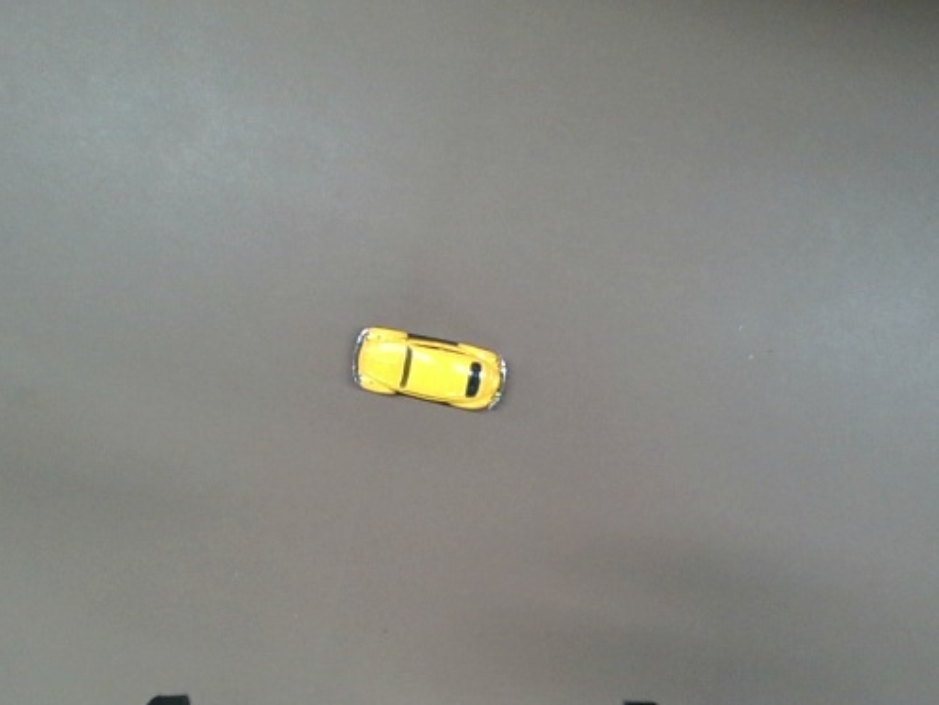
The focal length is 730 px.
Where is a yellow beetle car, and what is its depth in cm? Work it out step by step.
Position in the image: (395, 362)
Edge pixels: (353, 355), (505, 383)
Size in the image = √((505 − 353)² + (383 − 355)²) = 155 px
Real size ≈ 11.4 cm
Depth = focal length × real size / size in the image = 730 × 11.4 / 155 = 53.7 cm
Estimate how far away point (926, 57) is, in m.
0.51
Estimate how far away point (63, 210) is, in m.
0.54
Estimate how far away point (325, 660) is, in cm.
60.4
